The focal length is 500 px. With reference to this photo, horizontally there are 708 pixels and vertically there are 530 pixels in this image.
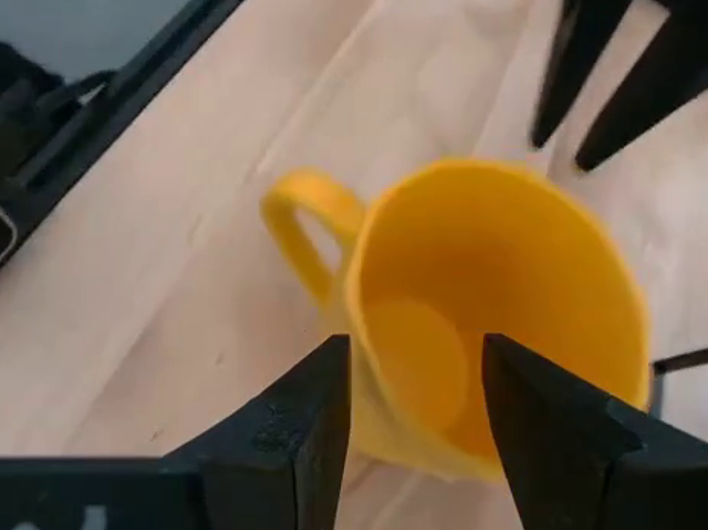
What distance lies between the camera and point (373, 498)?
0.19 metres

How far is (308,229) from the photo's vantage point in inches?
8.66

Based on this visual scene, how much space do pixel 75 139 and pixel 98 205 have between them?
0.03 m

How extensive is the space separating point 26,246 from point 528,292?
0.18 metres

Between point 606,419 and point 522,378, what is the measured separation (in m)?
0.02

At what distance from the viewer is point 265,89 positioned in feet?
0.81

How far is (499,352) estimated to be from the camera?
0.10m

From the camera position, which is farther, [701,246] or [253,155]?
[701,246]

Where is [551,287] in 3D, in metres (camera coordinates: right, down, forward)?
(0.063, 0.007, 0.155)

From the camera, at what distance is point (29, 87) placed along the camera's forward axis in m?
0.20

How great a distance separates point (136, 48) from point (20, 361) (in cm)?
14.6

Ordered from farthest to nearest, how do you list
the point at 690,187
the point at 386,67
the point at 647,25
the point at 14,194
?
the point at 647,25
the point at 690,187
the point at 386,67
the point at 14,194

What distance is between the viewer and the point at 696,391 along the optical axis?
0.25m

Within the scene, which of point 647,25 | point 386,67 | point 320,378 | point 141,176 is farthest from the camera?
point 647,25

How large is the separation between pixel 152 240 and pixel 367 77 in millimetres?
145

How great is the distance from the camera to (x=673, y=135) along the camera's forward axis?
0.33 meters

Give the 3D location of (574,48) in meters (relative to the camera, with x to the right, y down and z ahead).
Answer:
(0.067, -0.066, 0.147)

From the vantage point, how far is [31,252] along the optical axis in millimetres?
186

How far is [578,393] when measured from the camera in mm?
74

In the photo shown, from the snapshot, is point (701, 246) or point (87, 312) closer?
point (87, 312)

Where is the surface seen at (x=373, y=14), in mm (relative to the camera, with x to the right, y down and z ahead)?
(12, -147, 289)

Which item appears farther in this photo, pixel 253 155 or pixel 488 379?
pixel 253 155

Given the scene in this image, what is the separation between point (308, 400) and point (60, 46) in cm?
22.2
